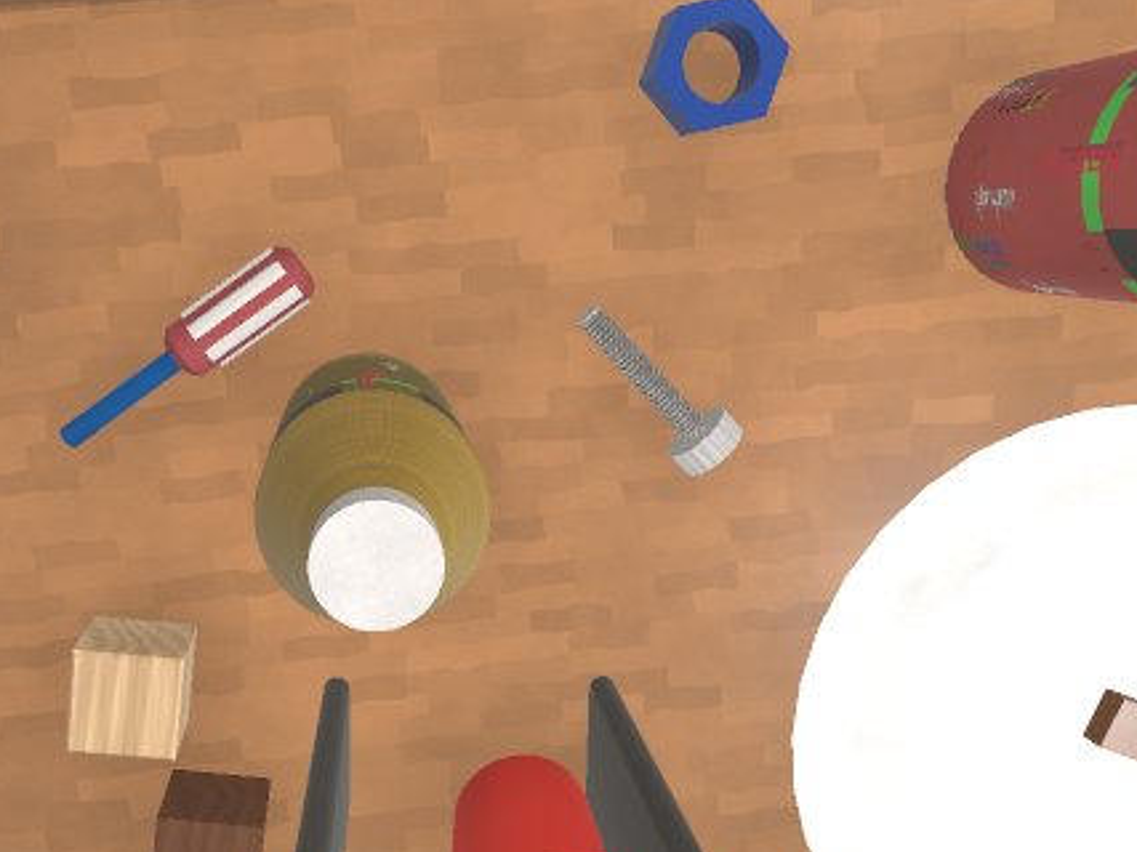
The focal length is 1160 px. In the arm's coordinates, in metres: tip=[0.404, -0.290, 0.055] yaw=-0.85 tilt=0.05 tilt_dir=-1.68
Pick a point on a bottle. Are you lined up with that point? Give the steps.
Bottle: at (371, 488)
Where the gripper would land: (425, 546)
Offset right in the image ≈ -0.012 m
Offset up in the image ≈ 0.011 m
Image right, in the arm's axes = (cos(yaw), sin(yaw)) = (cos(-0.85), sin(-0.85)) = (0.660, -0.751)
Image up, in the arm's axes = (-sin(yaw), cos(yaw)) = (0.751, 0.660)
Move = offset right × image right + offset up × image up = -0.012 × (0.660, -0.751) + 0.011 × (0.751, 0.660) = (0.000, 0.016) m
Target = tip + move = (0.404, -0.290) + (0.000, 0.016) = (0.404, -0.274) m
Distance to move = √(0.000² + 0.016²) = 0.016 m
Lined up (within 0.02 m)? 0.016 < 0.02, so yes
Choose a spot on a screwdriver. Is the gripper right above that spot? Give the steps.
Screwdriver: at (209, 334)
Where the gripper would land: (425, 546)
Offset right in the image ≈ -0.062 m
Offset up in the image ≈ 0.034 m
Image right, in the arm's axes = (cos(yaw), sin(yaw)) = (cos(-0.85), sin(-0.85)) = (0.660, -0.751)
Image up, in the arm's axes = (-sin(yaw), cos(yaw)) = (0.751, 0.660)
Move = offset right × image right + offset up × image up = -0.062 × (0.660, -0.751) + 0.034 × (0.751, 0.660) = (-0.015, 0.069) m
Target = tip + move = (0.404, -0.290) + (-0.015, 0.069) = (0.389, -0.221) m
Distance to move = √((-0.015)² + 0.069²) = 0.071 m
Lined up (within 0.02 m)? 0.071 ≥ 0.02, so no
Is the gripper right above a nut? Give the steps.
Nut: at (749, 49)
Where the gripper would land: (425, 546)
Offset right in the image ≈ 0.111 m
Offset up in the image ≈ 0.125 m
Image right, in the arm's axes = (cos(yaw), sin(yaw)) = (cos(-0.85), sin(-0.85)) = (0.660, -0.751)
Image up, in the arm's axes = (-sin(yaw), cos(yaw)) = (0.751, 0.660)
Move = offset right × image right + offset up × image up = 0.111 × (0.660, -0.751) + 0.125 × (0.751, 0.660) = (0.167, -0.001) m
Target = tip + move = (0.404, -0.290) + (0.167, -0.001) = (0.571, -0.291) m
Distance to move = √(0.167² + (-0.001)²) = 0.167 m
Lined up (within 0.02 m)? 0.167 ≥ 0.02, so no
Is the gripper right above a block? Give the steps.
Block: at (131, 688)
Where the gripper would land: (425, 546)
Offset right in the image ≈ -0.088 m
Offset up in the image ≈ -0.079 m
Image right, in the arm's axes = (cos(yaw), sin(yaw)) = (cos(-0.85), sin(-0.85)) = (0.660, -0.751)
Image up, in the arm's axes = (-sin(yaw), cos(yaw)) = (0.751, 0.660)
Move = offset right × image right + offset up × image up = -0.088 × (0.660, -0.751) + (-0.079) × (0.751, 0.660) = (-0.117, 0.014) m
Target = tip + move = (0.404, -0.290) + (-0.117, 0.014) = (0.287, -0.276) m
Distance to move = √((-0.117)² + 0.014²) = 0.118 m
Lined up (within 0.02 m)? 0.118 ≥ 0.02, so no
